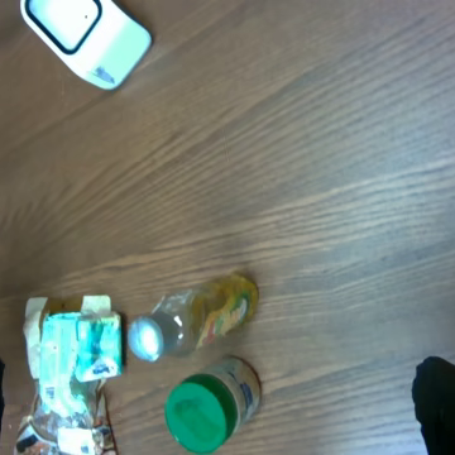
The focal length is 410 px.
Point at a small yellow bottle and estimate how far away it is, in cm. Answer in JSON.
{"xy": [199, 314], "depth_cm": 32.7}
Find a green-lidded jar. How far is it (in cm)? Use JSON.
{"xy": [212, 403], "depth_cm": 36.0}
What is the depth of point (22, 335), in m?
0.604
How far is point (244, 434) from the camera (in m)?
0.439
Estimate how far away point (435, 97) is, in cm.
35.1
